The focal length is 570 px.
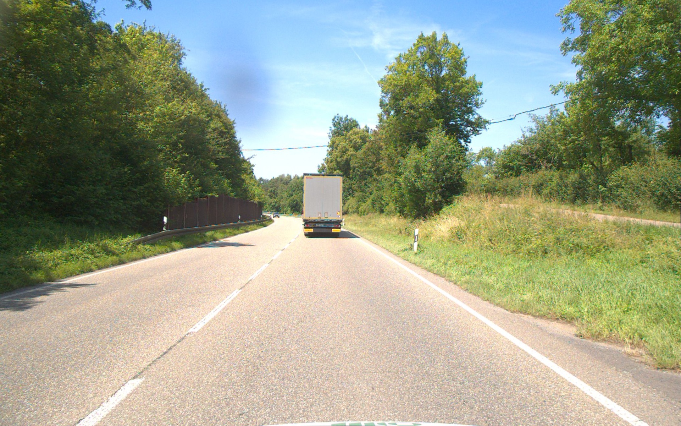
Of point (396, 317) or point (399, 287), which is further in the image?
point (399, 287)

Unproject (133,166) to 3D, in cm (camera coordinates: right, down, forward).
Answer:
(-1099, -213, 2957)

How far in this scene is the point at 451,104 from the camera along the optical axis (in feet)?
166

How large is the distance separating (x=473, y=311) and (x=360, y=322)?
2066 millimetres

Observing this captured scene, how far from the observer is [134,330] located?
24.2 feet

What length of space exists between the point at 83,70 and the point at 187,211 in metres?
14.4

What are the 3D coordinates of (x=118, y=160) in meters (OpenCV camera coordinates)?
(-11.60, -2.38, 29.21)

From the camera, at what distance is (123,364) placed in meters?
5.76

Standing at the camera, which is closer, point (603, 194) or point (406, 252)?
point (406, 252)

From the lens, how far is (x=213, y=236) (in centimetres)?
3396

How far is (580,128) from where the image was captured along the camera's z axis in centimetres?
3355

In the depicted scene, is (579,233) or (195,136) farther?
(195,136)

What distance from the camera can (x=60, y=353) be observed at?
627 centimetres

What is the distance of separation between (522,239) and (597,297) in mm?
10387

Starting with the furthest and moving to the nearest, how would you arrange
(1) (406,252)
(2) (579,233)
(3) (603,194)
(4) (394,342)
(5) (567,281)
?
1. (3) (603,194)
2. (1) (406,252)
3. (2) (579,233)
4. (5) (567,281)
5. (4) (394,342)

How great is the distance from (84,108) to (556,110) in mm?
30525

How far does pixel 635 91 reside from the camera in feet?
99.2

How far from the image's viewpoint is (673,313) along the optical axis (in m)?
7.31

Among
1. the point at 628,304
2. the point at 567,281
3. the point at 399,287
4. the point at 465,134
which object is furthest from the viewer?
the point at 465,134

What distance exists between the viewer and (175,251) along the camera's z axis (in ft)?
77.1

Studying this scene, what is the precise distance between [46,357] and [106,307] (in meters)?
3.23

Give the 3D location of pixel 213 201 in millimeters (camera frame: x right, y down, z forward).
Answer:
(-10622, -604, 45797)

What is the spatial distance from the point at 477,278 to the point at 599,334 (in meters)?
5.03
